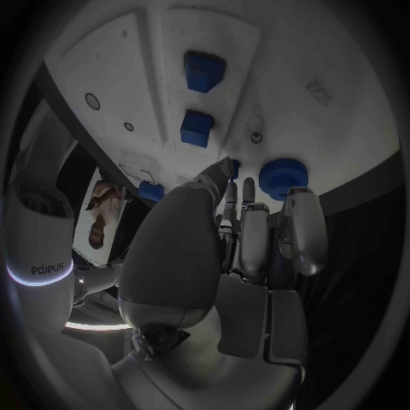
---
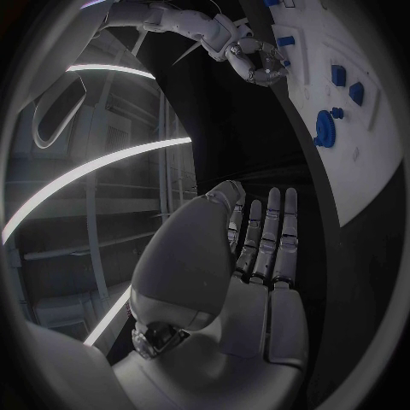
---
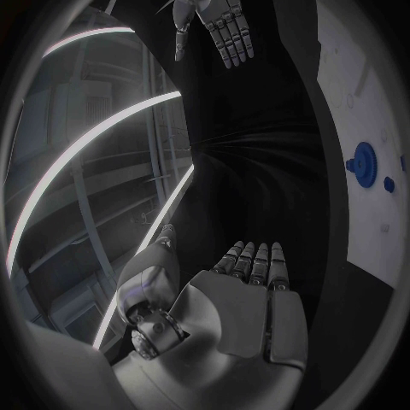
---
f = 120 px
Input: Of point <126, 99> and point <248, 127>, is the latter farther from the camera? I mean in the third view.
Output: no
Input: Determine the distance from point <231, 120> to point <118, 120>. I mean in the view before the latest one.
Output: 240.9 cm
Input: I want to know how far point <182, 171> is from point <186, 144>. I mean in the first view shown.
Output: 6.5 cm
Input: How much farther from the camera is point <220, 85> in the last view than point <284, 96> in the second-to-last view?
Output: 59.7 cm
